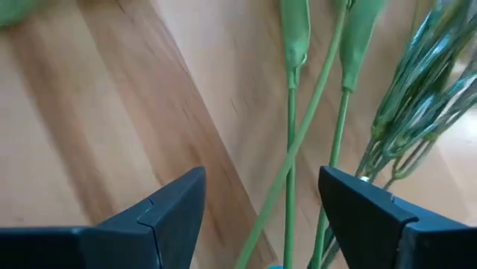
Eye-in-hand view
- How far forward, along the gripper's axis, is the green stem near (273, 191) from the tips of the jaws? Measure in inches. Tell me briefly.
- Close to 1.4 in.
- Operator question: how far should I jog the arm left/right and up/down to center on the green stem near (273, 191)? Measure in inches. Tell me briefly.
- 0.4 in to the right and 1.2 in down, roughly.
